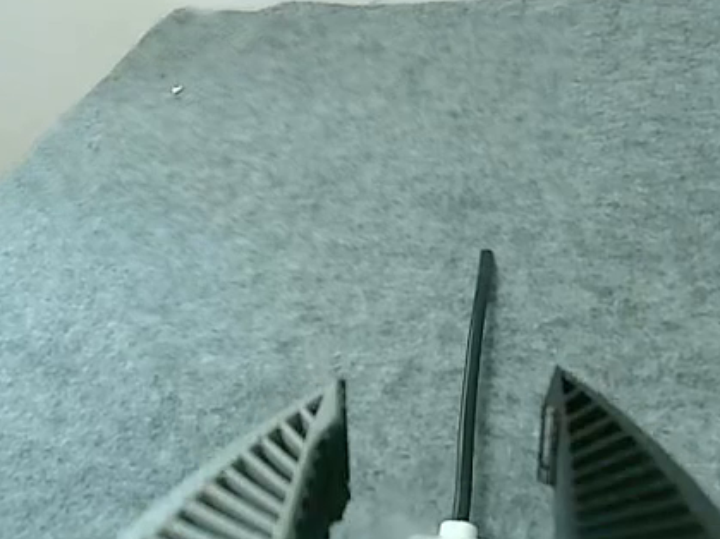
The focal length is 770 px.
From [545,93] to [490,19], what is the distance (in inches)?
3.70

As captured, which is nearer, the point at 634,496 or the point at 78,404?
the point at 634,496

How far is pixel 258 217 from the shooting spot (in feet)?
1.318

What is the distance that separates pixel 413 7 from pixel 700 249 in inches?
11.41

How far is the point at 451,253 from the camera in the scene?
0.341 metres

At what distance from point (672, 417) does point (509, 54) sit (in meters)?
0.256

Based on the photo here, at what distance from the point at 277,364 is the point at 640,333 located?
5.75 inches

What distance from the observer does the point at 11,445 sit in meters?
0.340

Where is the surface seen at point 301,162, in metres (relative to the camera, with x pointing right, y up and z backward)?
(-0.032, 0.058, -0.425)

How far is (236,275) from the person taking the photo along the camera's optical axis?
37.4 cm

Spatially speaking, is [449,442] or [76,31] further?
[76,31]

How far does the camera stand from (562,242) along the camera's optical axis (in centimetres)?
32.4

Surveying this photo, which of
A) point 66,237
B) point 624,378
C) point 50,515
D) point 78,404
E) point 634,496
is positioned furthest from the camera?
point 66,237

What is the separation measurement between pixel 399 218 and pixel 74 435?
16.8 cm

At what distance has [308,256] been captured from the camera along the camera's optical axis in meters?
0.368

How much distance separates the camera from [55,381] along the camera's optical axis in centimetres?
35.9

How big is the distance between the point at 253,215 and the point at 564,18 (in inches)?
8.58

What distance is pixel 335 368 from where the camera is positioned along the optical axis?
12.38 inches

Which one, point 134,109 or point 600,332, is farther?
point 134,109

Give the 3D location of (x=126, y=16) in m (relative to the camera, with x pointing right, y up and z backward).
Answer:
(-0.188, 0.205, -0.649)

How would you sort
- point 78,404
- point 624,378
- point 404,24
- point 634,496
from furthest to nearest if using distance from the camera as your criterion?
point 404,24 → point 78,404 → point 624,378 → point 634,496

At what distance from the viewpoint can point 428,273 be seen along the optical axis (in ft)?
1.103

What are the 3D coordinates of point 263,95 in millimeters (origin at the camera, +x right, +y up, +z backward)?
(-59, 108, -487)
